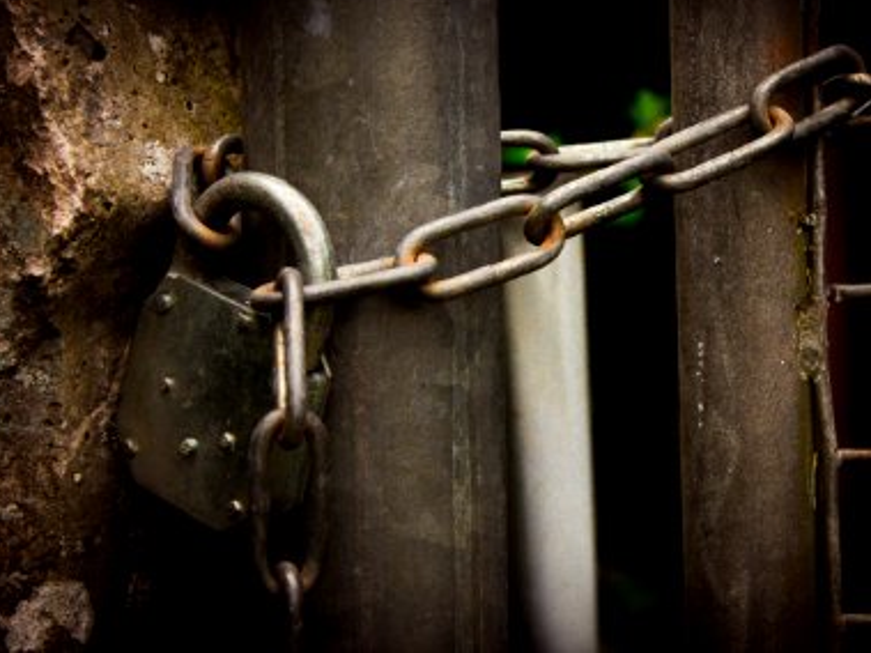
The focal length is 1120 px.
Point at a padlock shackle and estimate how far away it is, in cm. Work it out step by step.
Position in the image: (293, 228)
Edge pixels: (240, 173), (329, 329)
Apparent size = sqrt((329 - 240)^2 + (329 - 173)^2) = 180 px
True size ≈ 5.2 cm
Depth = focal length * true size / apparent size = 1120 * 5.2 / 180 = 32.4 cm
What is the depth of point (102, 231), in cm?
35.1
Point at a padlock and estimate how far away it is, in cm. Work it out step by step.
Position in the image: (219, 366)
Edge pixels: (182, 509), (260, 178)
Apparent size = sqrt((260 - 182)^2 + (509 - 178)^2) = 340 px
True size ≈ 10.1 cm
Depth = focal length * true size / apparent size = 1120 * 10.1 / 340 = 33.3 cm
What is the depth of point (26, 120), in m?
0.339
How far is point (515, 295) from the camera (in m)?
0.415
